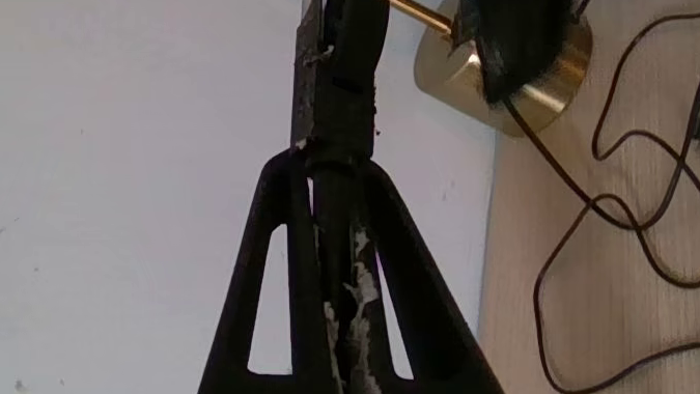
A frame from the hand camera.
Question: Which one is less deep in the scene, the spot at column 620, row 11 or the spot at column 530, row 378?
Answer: The spot at column 530, row 378.

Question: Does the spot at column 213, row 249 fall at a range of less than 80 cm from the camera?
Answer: Yes.

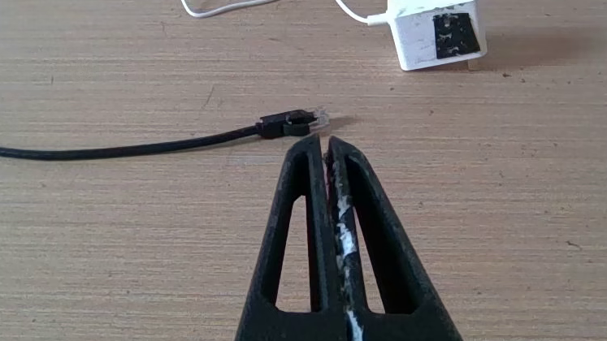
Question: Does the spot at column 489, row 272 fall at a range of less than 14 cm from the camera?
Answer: No.

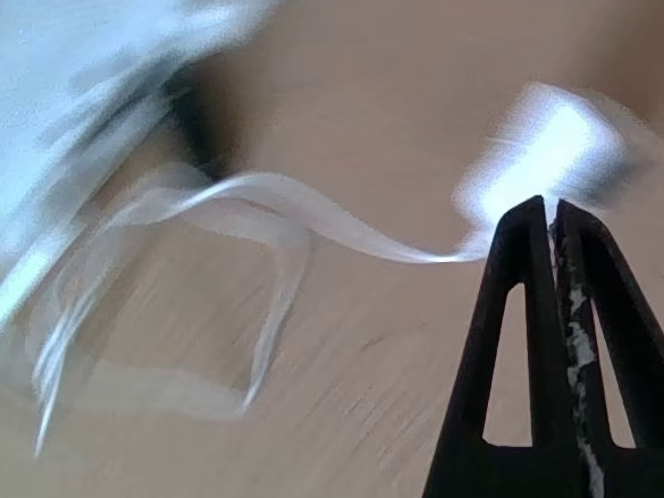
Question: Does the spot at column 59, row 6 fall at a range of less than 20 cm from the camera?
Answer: No.

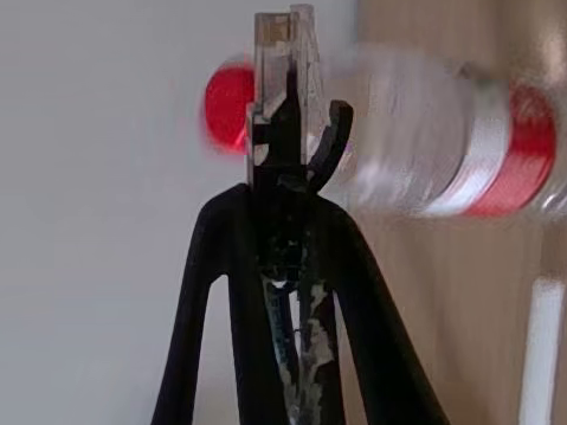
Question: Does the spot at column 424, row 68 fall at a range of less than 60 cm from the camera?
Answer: Yes.

